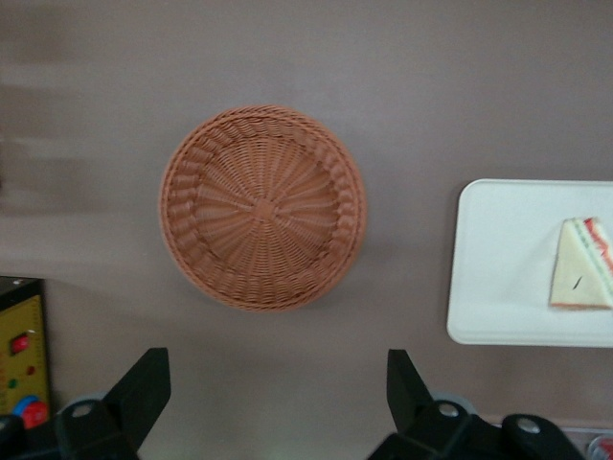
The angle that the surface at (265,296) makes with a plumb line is 38 deg.
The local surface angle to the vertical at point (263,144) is 83 deg.
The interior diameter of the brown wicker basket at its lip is 274 mm.
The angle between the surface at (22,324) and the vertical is 1 deg.
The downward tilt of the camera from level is 80 deg.
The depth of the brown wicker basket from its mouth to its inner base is 48 mm.
